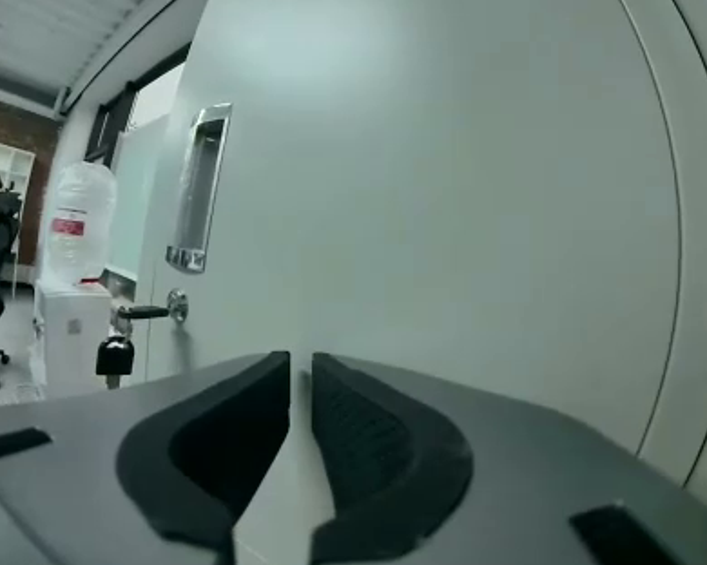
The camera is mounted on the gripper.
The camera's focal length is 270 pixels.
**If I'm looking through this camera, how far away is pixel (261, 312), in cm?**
13.2 cm.

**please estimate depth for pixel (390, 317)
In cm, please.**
9.9 cm.

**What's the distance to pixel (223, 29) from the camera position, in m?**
0.135 m.

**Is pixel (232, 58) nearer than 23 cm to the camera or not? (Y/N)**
Y.

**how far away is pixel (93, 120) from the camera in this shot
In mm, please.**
2022 mm.

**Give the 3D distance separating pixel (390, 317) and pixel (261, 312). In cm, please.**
6.6 cm.

